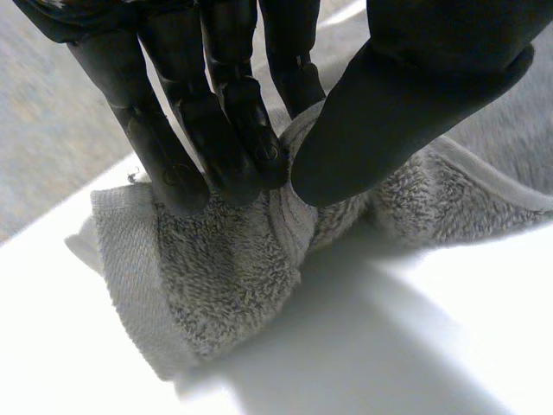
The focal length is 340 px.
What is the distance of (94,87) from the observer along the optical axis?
0.58 meters

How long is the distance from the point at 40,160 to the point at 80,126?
0.09m

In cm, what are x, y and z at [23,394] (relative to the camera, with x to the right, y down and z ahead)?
(-15.9, 11.6, 21.2)

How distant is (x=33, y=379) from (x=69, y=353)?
0.03 m

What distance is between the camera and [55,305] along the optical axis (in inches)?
11.23

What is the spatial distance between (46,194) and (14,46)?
0.774 ft

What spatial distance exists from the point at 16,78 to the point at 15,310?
399 millimetres

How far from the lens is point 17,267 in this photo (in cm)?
42.8

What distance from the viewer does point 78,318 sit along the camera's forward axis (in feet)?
0.82

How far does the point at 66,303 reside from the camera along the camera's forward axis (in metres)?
0.28

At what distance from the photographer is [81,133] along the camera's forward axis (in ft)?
1.94

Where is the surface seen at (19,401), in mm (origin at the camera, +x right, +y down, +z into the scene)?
(-160, 119, 209)

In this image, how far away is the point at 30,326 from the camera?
10.97 inches

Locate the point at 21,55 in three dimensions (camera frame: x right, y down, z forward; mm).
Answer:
(-397, -240, 522)

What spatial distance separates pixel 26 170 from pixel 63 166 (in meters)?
0.06

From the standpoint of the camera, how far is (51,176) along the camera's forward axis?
23.22 inches

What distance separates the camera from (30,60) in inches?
20.82
